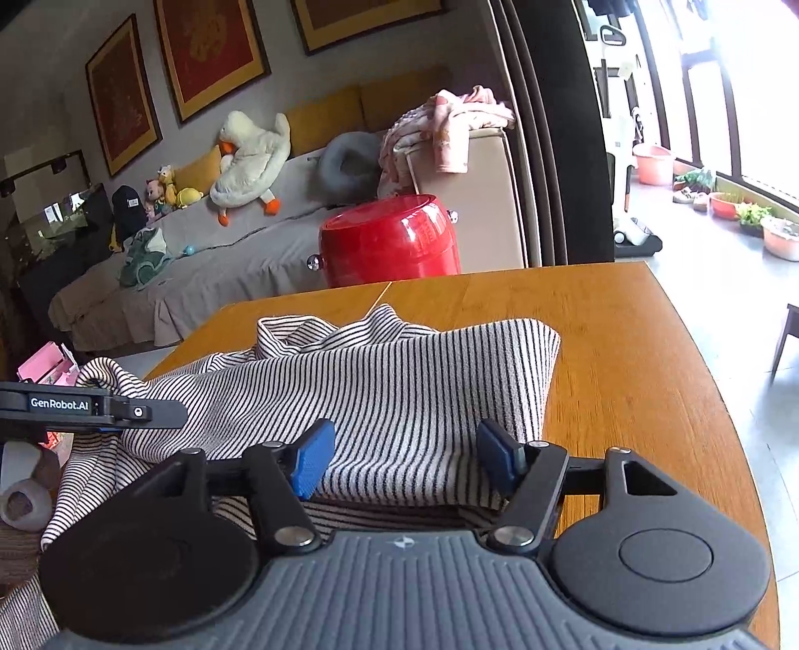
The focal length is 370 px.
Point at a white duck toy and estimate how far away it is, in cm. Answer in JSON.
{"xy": [250, 170], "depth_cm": 146.5}
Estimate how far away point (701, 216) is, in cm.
171.6
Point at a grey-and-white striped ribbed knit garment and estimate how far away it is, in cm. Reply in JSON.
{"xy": [503, 364], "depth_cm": 15.5}
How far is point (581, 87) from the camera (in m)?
0.951
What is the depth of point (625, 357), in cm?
20.2
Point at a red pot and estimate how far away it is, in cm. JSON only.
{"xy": [403, 238], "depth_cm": 59.3}
